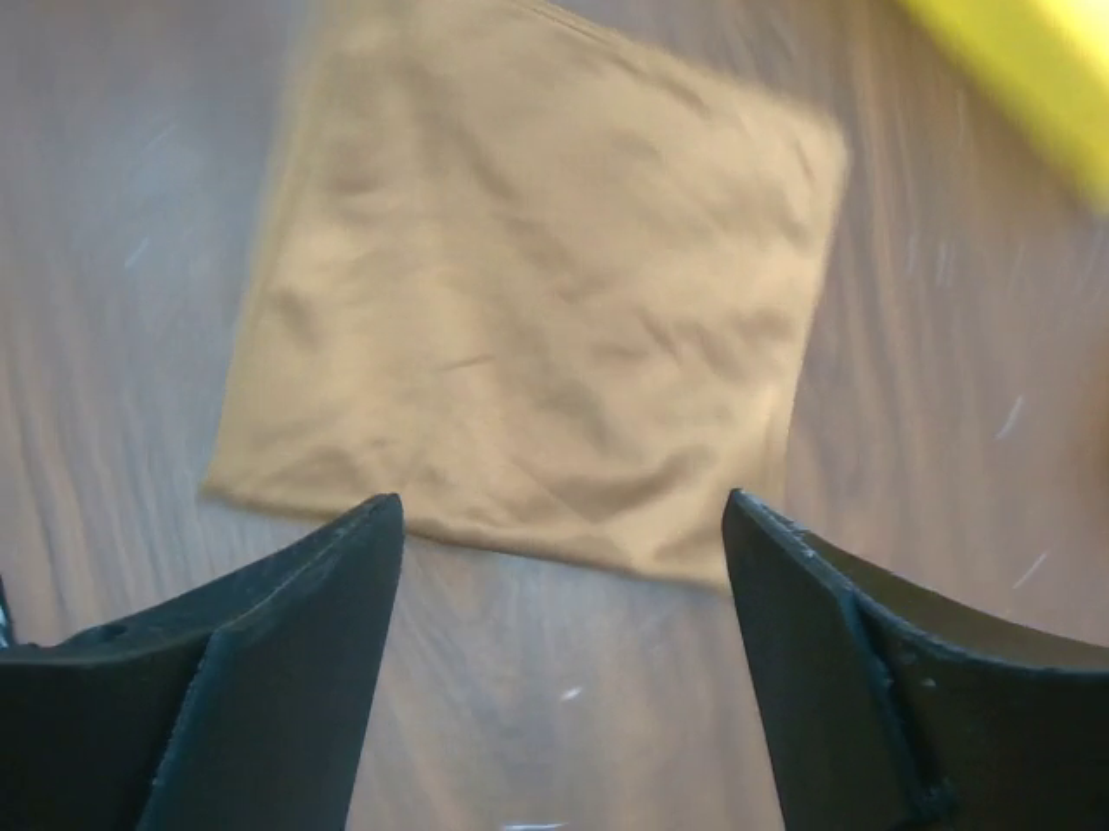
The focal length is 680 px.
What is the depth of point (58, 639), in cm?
25.6
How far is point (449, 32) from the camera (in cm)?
29.7
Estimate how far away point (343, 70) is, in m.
0.286
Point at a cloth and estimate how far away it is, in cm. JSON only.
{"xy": [532, 295], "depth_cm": 30.5}
